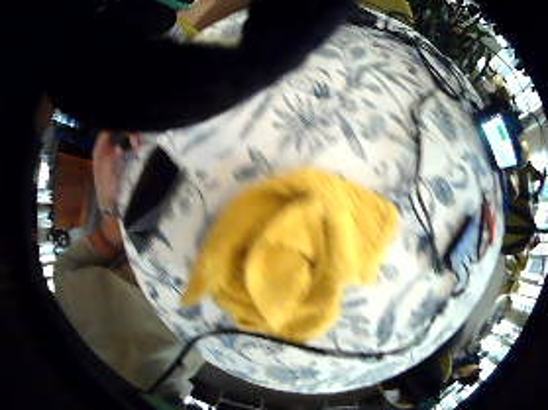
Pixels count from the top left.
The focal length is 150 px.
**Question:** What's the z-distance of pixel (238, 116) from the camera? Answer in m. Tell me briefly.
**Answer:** About 0.16 metres from the camera.

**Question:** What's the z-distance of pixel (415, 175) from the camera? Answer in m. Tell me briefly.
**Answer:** About 0.12 metres from the camera.

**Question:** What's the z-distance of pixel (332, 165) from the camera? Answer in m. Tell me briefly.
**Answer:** About 0.15 metres from the camera.

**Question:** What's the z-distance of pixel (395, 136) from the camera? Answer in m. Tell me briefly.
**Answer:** About 0.12 metres from the camera.

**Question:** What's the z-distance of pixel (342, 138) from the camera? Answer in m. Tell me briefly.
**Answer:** About 0.14 metres from the camera.

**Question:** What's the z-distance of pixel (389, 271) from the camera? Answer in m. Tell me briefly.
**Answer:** About 0.13 metres from the camera.

